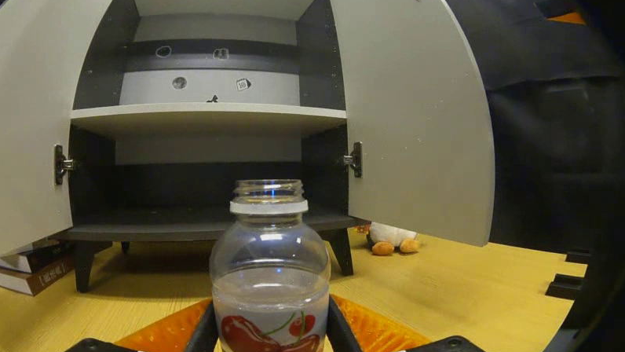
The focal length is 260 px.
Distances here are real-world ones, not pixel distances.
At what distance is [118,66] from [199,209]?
44.2 centimetres

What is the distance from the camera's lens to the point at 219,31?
21.55 inches

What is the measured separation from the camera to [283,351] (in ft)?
0.284

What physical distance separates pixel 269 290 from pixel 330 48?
0.508 metres

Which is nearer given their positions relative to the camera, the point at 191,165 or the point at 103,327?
the point at 103,327

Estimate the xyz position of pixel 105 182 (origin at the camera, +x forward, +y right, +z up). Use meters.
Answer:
(0.376, -0.408, -0.009)

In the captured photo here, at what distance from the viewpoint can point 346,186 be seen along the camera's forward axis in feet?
1.364

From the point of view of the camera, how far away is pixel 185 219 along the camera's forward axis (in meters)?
0.369

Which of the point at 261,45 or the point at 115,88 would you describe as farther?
the point at 261,45

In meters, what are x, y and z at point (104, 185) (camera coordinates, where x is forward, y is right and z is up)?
(0.365, -0.401, -0.014)

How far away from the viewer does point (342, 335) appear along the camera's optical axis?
95 mm

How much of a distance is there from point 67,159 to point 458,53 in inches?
19.42

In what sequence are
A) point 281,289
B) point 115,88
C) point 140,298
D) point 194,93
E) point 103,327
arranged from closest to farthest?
point 281,289 → point 103,327 → point 140,298 → point 115,88 → point 194,93

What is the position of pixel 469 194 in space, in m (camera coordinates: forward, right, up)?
(0.214, 0.158, -0.018)

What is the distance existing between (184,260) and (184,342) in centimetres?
43.8

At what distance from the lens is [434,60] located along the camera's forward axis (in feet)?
0.770

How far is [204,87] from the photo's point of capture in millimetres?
549

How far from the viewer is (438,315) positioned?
0.261 metres

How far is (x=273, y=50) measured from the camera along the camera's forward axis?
24.09 inches

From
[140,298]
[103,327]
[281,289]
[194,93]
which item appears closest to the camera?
[281,289]

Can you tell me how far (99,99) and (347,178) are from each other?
499mm
